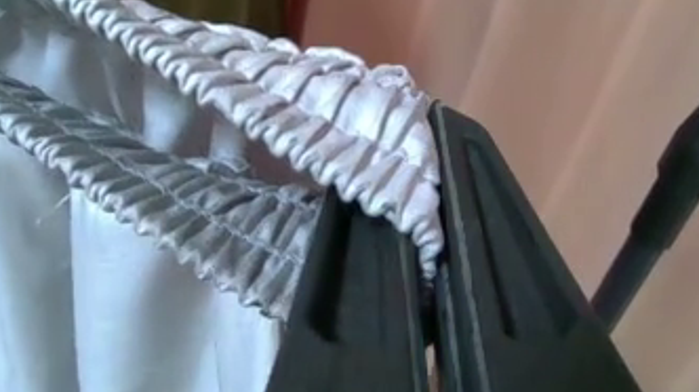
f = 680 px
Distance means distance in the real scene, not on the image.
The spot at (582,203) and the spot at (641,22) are 200 millimetres apart.
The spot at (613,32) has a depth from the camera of 583 millimetres.
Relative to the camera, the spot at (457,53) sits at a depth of 659 millimetres.
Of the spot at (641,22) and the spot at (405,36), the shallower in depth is the spot at (641,22).
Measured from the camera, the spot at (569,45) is 608 millimetres away.
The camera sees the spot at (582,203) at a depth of 693 millimetres.
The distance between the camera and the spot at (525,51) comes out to 628 millimetres.
